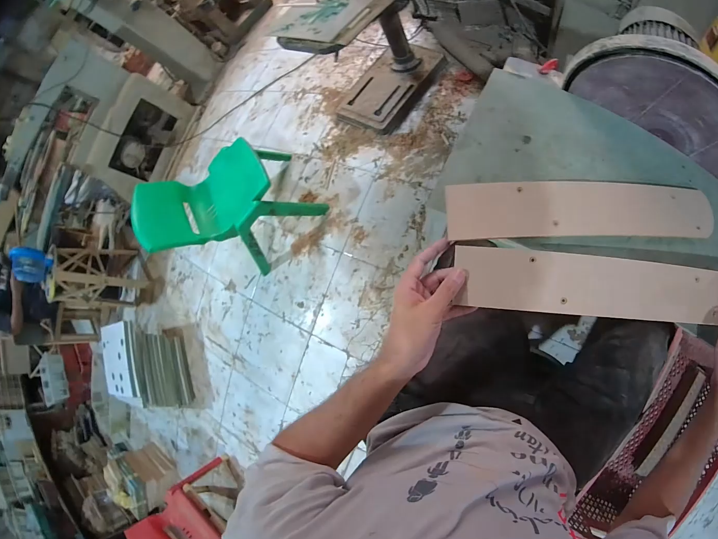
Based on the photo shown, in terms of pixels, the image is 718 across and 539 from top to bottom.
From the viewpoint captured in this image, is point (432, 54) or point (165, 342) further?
point (165, 342)

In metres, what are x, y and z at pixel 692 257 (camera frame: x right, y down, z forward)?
(0.406, -0.027, 0.229)

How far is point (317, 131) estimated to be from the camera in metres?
1.213

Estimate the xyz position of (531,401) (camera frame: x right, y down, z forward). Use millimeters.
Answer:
(237, 185, 371)

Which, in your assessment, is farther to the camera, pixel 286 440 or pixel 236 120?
pixel 236 120

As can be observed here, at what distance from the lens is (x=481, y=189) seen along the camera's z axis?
33.8 centimetres

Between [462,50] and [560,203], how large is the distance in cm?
108.4

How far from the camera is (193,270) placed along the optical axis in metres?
1.386

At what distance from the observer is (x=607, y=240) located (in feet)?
0.933

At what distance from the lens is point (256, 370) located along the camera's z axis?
1163 millimetres

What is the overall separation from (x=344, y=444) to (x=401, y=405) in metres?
0.129

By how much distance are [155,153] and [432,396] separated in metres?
1.965

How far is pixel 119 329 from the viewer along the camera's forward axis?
3.418 feet

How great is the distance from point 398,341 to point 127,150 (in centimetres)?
161.5

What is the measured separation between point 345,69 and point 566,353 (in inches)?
54.71

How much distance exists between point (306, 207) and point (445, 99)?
25.18 inches

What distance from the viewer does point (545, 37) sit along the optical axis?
0.799 m

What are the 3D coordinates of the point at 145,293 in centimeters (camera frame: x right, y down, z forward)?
(-123.3, 10.9, 152.0)

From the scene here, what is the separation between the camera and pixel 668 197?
248 millimetres

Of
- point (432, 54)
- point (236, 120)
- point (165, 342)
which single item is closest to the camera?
point (432, 54)

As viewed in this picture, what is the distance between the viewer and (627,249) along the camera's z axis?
0.273 meters

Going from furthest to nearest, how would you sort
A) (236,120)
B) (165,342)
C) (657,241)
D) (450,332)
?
1. (236,120)
2. (165,342)
3. (450,332)
4. (657,241)

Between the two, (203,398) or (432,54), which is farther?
(203,398)
